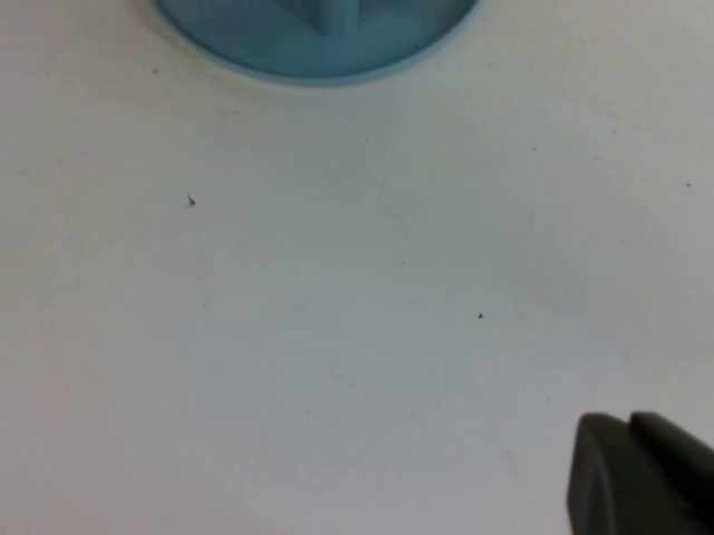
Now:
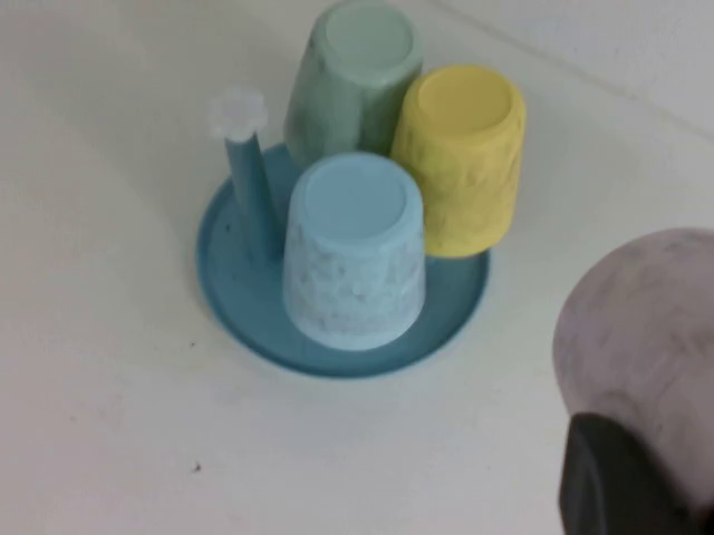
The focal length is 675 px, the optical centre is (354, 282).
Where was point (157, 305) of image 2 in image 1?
[100, 27]
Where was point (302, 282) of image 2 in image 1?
out of view
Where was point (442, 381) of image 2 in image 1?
[462, 56]
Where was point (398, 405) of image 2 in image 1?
[416, 88]
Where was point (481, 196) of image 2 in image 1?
out of view
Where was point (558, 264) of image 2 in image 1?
out of view
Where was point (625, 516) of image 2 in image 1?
on the gripper
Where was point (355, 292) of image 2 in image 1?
out of view
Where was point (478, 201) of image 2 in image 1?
out of view
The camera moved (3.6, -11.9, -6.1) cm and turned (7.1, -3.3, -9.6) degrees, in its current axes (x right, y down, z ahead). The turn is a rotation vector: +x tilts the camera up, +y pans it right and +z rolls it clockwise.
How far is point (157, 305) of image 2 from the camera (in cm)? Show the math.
Match in image 1: (100, 27)
Lens distortion: small
With the camera's turn undone = (100, 27) rotated by (-7.1, 3.3, 9.6) degrees = (189, 89)
Disparity in y = 89 - 305 = -216 px
Pixels from centre = 89 - 282 = -193 px
Depth = (focal length × move down - pixels from centre × move ahead) / disparity = (675 × (-11.9) - (-193) × (-6.1)) / (-216) = (-8032.5 - 1177.3) / (-216) = -9209.8 / (-216) = 42.6 cm
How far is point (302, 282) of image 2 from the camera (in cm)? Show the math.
Match in image 1: out of view, so can't triangulate
Estimated depth ≈ 32.1 cm
